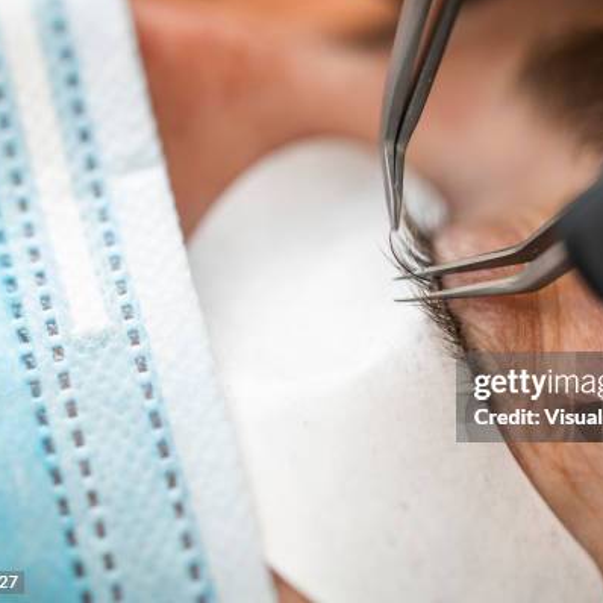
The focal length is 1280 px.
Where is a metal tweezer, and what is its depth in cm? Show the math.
Location: (526, 281)
Edge pixels: (397, 300), (565, 252)
Size in the image = √((565 − 397)² + (300 − 252)²) = 175 px
Physical size ≈ 2.0 cm
Distance from the camera = focal length × physical size ÷ size in the image = 1280 × 2.0 ÷ 175 = 14.6 cm
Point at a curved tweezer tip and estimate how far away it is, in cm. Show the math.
Location: (512, 284)
Edge pixels: (397, 302), (568, 262)
Size in the image = √((568 − 397)² + (302 − 262)²) = 176 px
Physical size ≈ 2.0 cm
Distance from the camera = focal length × physical size ÷ size in the image = 1280 × 2.0 ÷ 176 = 14.5 cm
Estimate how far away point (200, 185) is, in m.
0.195
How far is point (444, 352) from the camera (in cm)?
15.7
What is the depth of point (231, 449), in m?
0.154
